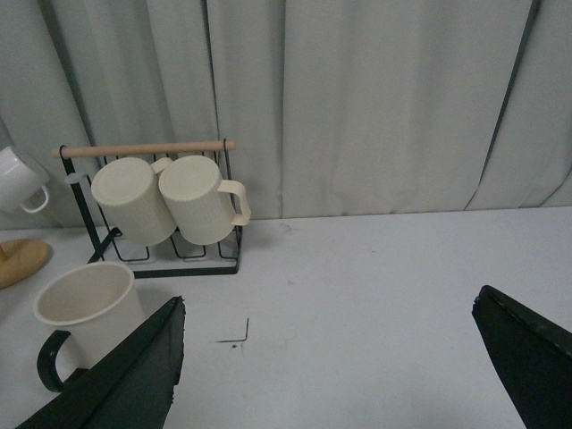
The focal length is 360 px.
Does the small white mug located at (195, 191) surpass 7 inches in width?
No.
Which is the more distant of the small white mug located at (195, 191) and the cup located at (22, 176)?
cup
How far is it from the cup located at (22, 176) over to the small white mug located at (195, 191) in inches? Leave out the unit.
10.4
